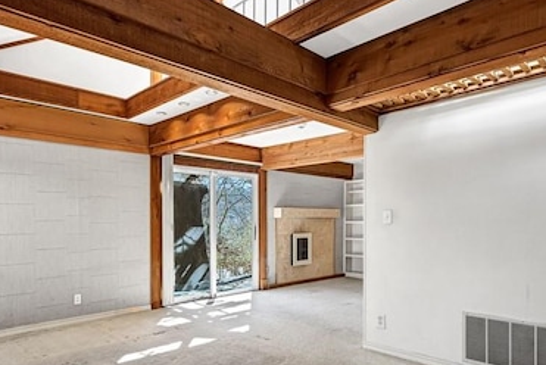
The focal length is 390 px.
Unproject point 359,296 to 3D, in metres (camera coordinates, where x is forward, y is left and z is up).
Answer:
(6.43, -1.44, -1.92)

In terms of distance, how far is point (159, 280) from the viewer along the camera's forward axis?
5484 millimetres

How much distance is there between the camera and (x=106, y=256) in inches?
195

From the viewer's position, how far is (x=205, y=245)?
6.30m

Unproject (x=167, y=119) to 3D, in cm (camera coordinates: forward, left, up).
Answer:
(511, 136, 77)

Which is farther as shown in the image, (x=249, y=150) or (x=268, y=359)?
(x=249, y=150)

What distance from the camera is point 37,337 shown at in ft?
13.1

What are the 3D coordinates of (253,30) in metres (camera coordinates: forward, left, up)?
(2.52, 0.12, 0.91)

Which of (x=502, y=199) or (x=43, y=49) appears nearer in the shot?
(x=502, y=199)

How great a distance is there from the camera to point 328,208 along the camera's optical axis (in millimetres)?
8648

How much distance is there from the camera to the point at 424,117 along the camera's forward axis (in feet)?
12.1

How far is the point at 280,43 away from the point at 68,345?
11.4ft

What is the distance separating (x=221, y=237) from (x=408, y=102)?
12.8ft

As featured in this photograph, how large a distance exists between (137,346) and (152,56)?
2938 mm

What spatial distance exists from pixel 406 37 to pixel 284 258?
5.42 metres

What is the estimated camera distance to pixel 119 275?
16.6ft

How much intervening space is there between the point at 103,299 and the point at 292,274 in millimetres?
3728

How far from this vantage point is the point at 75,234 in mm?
4683

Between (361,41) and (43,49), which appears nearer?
(361,41)

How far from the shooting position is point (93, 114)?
483cm

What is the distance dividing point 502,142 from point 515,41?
123 cm

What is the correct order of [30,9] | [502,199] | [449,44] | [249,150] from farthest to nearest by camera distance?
[249,150], [502,199], [449,44], [30,9]

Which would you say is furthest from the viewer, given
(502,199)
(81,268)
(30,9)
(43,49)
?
(81,268)
